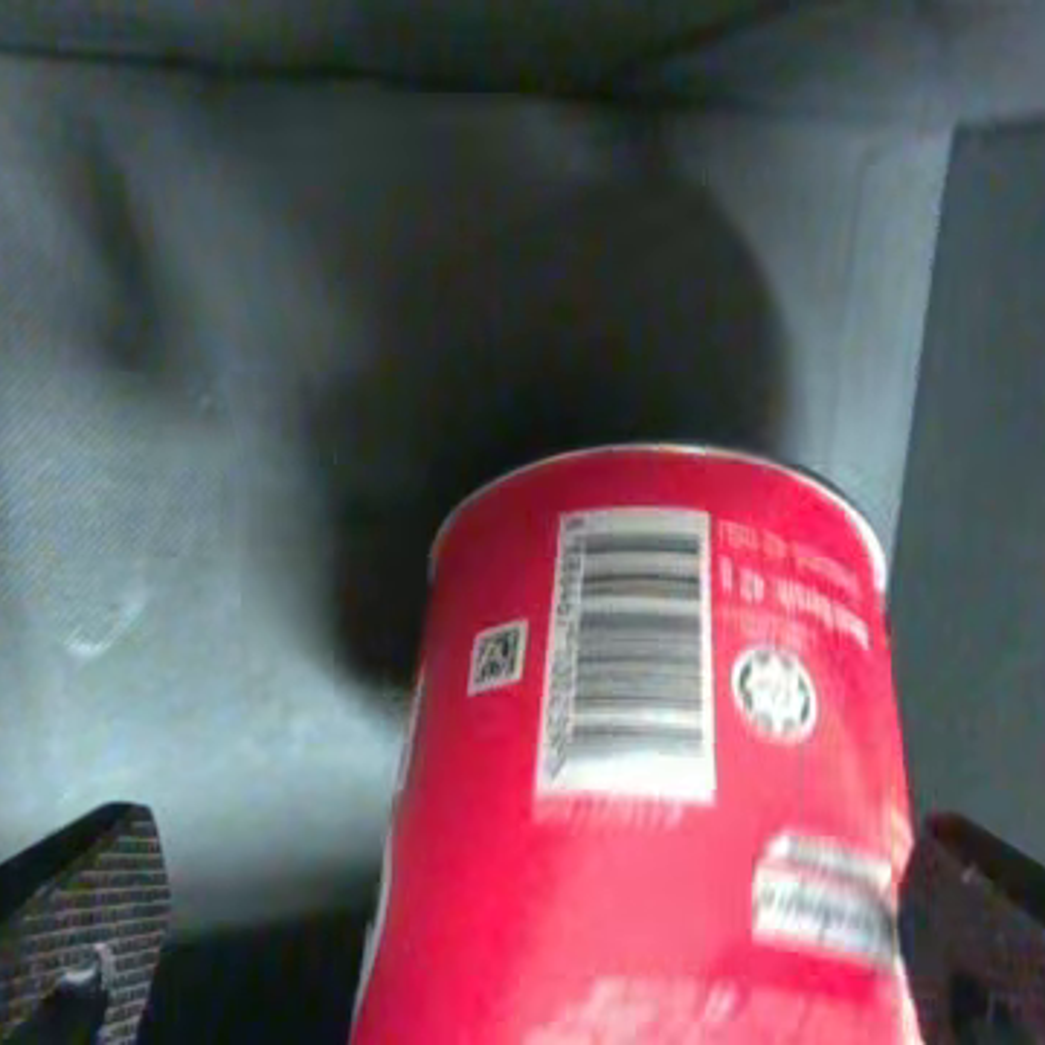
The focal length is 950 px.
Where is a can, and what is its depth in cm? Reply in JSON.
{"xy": [651, 840], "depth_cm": 9.2}
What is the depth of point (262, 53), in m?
0.127
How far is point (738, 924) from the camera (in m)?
0.088
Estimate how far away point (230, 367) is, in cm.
14.2
